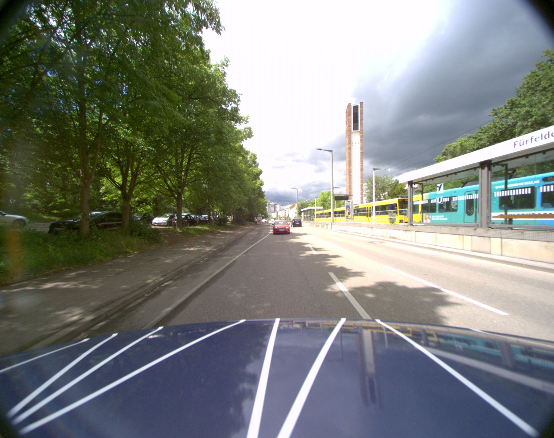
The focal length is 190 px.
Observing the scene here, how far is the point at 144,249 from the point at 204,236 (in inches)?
298

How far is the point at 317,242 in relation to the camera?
42.9 ft

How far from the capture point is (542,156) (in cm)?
528

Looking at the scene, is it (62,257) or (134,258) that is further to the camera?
(134,258)

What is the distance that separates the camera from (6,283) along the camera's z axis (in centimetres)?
440

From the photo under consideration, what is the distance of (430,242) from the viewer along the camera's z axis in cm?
887

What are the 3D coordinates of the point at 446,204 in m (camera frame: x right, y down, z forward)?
(7.02, -0.69, 8.11)

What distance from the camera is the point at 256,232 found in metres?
24.4

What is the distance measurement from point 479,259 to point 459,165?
11.5 feet

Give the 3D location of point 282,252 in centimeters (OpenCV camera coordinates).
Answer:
(20, 156, 990)

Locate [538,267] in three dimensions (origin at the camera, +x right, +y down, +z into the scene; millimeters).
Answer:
(7116, 1250, 5307)

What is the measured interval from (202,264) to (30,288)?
4.12 m

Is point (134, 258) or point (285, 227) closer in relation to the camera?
point (134, 258)

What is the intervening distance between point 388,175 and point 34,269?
41.8 meters

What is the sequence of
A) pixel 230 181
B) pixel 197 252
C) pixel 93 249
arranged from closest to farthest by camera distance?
pixel 93 249, pixel 197 252, pixel 230 181

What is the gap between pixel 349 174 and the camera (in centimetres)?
5761

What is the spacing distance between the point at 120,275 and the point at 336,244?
1006 centimetres

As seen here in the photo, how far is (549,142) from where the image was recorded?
4.99m

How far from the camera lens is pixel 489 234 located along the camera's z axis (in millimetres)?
6482

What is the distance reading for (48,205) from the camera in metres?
26.8

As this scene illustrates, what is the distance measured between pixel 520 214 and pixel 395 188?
2787 centimetres

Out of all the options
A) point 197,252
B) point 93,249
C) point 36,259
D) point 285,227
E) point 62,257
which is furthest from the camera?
point 285,227

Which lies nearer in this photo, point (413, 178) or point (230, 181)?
point (413, 178)
